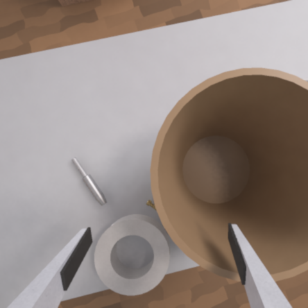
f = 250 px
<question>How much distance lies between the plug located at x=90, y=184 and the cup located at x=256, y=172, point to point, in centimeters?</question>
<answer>13.0 cm</answer>
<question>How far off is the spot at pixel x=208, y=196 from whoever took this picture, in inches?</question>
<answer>7.8 in</answer>
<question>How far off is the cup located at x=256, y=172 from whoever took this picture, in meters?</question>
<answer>0.184 m</answer>
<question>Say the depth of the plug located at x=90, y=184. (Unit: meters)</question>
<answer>0.203 m</answer>
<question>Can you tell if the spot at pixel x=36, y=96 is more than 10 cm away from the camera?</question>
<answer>yes</answer>
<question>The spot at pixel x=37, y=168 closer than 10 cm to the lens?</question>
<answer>no</answer>
